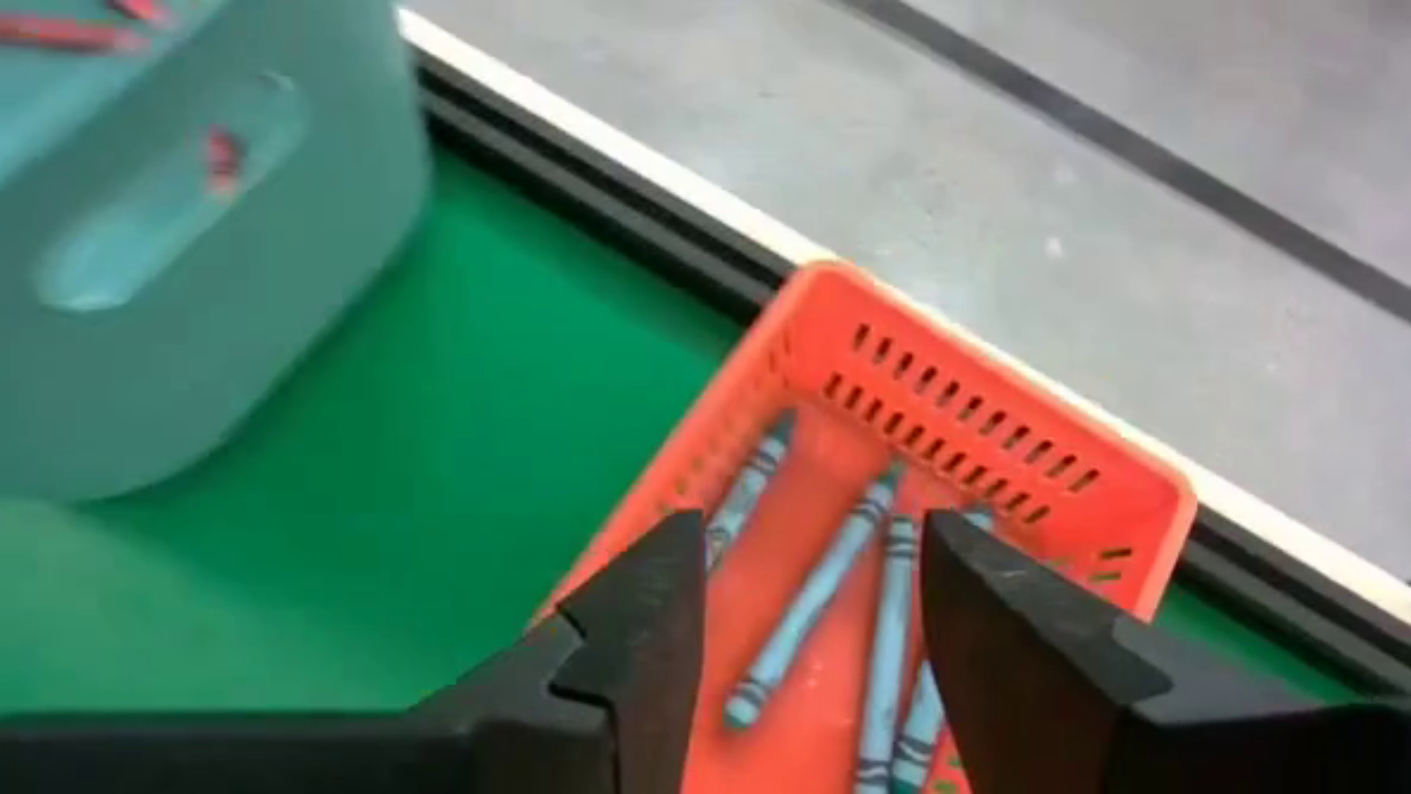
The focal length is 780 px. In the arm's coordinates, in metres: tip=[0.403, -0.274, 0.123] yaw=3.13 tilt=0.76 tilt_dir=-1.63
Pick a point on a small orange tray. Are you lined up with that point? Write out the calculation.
Small orange tray: pixel (953, 429)
Spot straight below the gripper: (774, 646)
Error right in the picture ≈ 0.048 m
Error up in the picture ≈ 0.056 m
Picture right, in the arm's axes = (cos(yaw), sin(yaw)) = (cos(3.13), sin(3.13)) = (-1.000, 0.012)
Picture up, in the arm's axes = (-sin(yaw), cos(yaw)) = (-0.012, -1.000)
Move = error right × picture right + error up × picture up = 0.048 × (-1.000, 0.012) + 0.056 × (-0.012, -1.000) = (-0.049, -0.055) m
Goal = tip + move = (0.403, -0.274) + (-0.049, -0.055) = (0.354, -0.329) m
Length of the move = √((-0.049)² + (-0.055)²) = 0.074 m
Lined up (within 0.02 m)? 0.074 ≥ 0.02, so no
